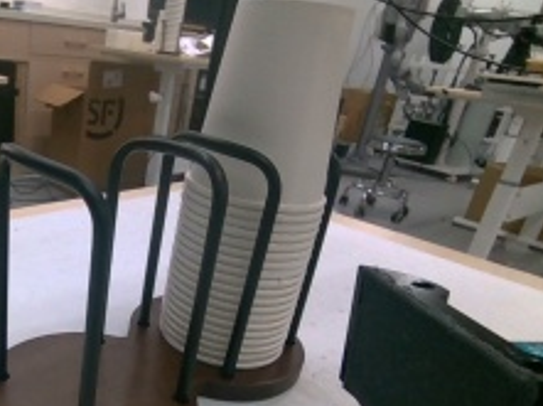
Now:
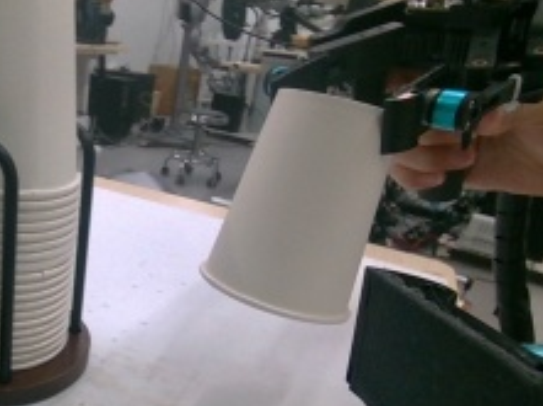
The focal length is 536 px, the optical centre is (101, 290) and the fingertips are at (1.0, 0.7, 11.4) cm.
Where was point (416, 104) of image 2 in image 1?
out of view
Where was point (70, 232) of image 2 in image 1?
[309, 247]
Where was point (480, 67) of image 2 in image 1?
out of view
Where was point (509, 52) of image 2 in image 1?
out of view
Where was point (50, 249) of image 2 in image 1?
[290, 261]
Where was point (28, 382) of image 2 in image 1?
[248, 381]
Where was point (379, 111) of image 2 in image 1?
out of view
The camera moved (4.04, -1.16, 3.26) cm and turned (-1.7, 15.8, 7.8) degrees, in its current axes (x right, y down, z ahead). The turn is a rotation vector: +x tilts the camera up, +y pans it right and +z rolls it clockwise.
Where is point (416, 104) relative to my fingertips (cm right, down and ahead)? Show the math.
In image 1: out of view, so can't triangulate
Depth by eye ≈ 21.1 cm
Right of the camera ≈ 12.6 cm
Down from the camera ≈ -7.4 cm
Offset = (right, down, depth) − fingertips = (12.6, -7.4, 21.1) − (1.0, 0.7, 11.4) = (11.6, -8.1, 9.7) cm
Would the fingertips close on that exact spot? no
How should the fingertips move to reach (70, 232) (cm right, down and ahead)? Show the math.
In image 1: (309, 247)
Lens distortion: small
Corrected for the turn = (309, 247) rotated by (1.7, -15.8, -7.8) degrees = (144, 218)
Disparity in x = 144 − 70 = 74 px
Pixels from centre = 144 − 101 = 43 px
Depth = (focal length × move right − pixels from centre × move ahead) ÷ disparity = (536 × 4.04 − 43 × 3.26) ÷ 74 = (2165.44 − 140.18) ÷ 74 = 2025.26 ÷ 74 = 27.4 cm
Right of the camera = (x − centre x) × depth ÷ focal length = (70 − 101) × 27.4 ÷ 536 = -1.6 cm
Down from the camera = (y − centre y) × depth ÷ focal length = (232 − 290) × 27.4 ÷ 536 = -3.0 cm
Offset = (right, down, depth) − fingertips = (-1.6, -3.0, 27.4) − (1.0, 0.7, 11.4) = (-2.6, -3.7, 16.0) cm
Would the fingertips close on that exact spot? no
